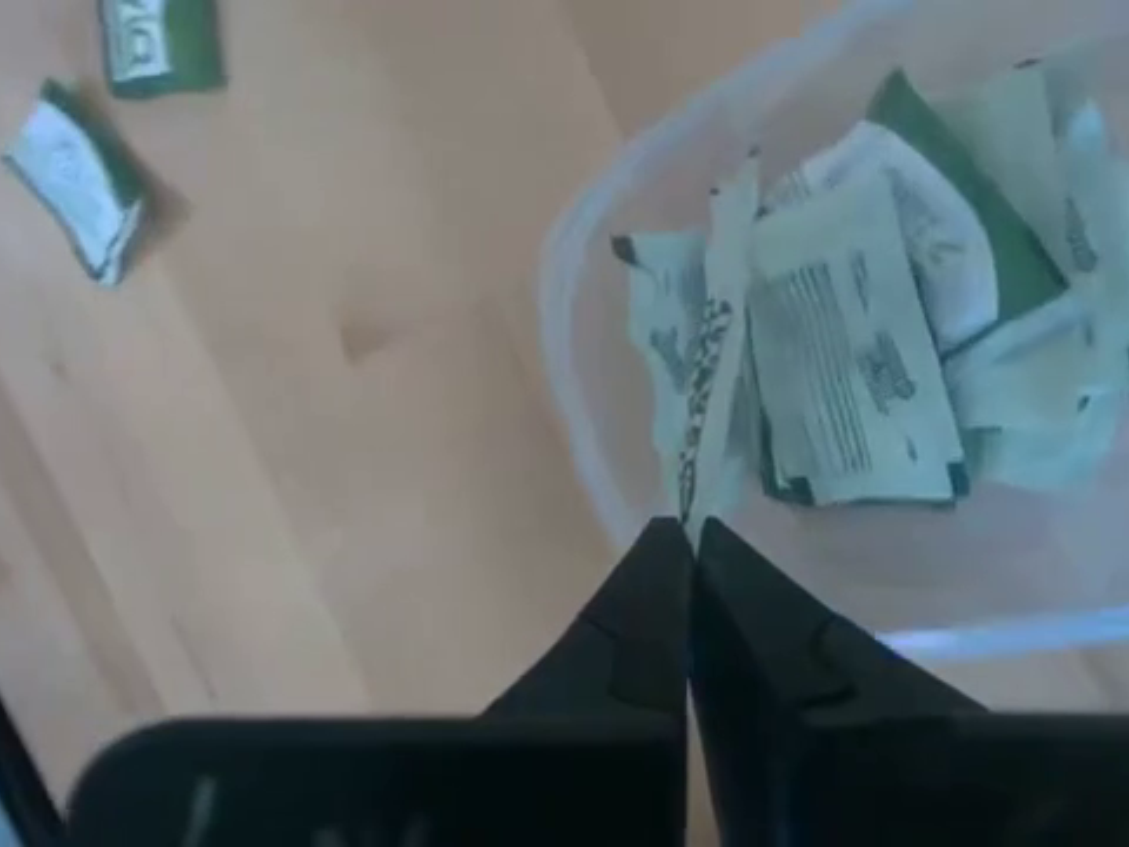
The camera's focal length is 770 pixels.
What's the minimum gripper opening that fits around the pale green packet near (x=71, y=161)? Roughly is fine. Tell me briefly. -> About 5 cm across.
How far off is the pale green packet near (x=71, y=161) from whoever took this picture? Roughly is fine. Tell me briefly. -> 22 cm.
